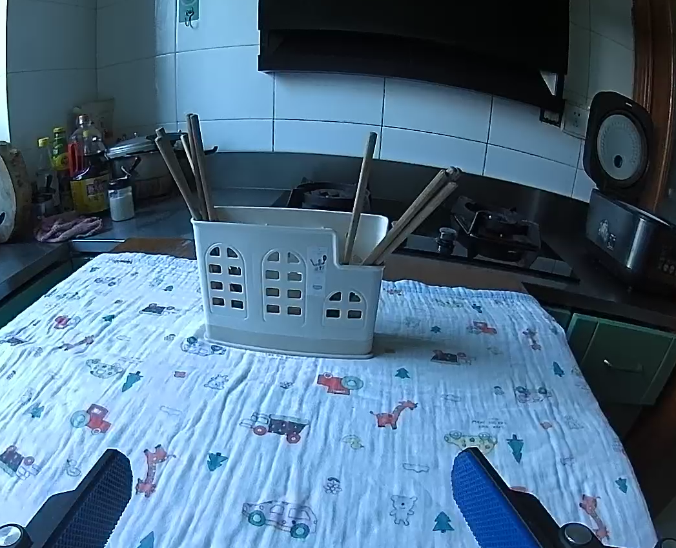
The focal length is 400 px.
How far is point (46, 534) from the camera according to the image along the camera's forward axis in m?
0.048

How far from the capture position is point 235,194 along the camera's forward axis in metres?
1.162

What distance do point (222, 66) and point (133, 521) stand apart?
1.259m

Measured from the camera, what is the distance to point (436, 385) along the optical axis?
0.396m

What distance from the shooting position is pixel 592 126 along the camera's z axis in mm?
920

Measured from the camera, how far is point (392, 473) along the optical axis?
28.4 centimetres

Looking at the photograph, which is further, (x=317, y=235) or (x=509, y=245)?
(x=509, y=245)

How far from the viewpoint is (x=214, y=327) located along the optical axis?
43.0cm

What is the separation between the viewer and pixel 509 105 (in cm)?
108.8

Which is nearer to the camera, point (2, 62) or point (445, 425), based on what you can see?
point (445, 425)

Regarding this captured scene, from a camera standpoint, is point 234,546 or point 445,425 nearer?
point 234,546

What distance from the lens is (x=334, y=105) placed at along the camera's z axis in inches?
45.34

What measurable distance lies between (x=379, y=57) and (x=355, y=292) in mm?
910

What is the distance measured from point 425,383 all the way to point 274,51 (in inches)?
41.00

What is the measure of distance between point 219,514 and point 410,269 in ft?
1.769

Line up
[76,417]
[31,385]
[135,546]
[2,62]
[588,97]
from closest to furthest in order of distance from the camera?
[135,546], [76,417], [31,385], [2,62], [588,97]

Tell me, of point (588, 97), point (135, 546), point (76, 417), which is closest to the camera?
point (135, 546)

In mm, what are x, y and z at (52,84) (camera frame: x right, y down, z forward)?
(-852, -656, 914)

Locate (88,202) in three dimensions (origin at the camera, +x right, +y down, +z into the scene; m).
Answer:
(-0.652, -0.220, 0.906)

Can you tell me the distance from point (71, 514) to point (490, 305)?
0.602m

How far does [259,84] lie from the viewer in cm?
113.7

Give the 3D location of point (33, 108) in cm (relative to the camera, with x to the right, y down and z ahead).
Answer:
(-86.7, -55.0, 85.6)

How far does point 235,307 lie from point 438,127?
3.214 feet
